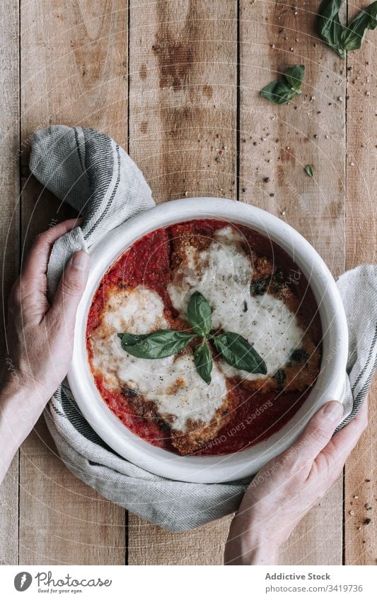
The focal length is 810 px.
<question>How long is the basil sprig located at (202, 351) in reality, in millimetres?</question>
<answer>129 millimetres</answer>
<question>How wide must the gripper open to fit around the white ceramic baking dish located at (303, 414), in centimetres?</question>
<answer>25.3 centimetres</answer>
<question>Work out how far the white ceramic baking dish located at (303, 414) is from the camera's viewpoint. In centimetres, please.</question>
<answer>73.0 centimetres</answer>
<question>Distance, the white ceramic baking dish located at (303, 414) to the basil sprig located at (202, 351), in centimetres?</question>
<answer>10.8 centimetres</answer>
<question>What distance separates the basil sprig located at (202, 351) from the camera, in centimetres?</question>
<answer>75.0 centimetres</answer>
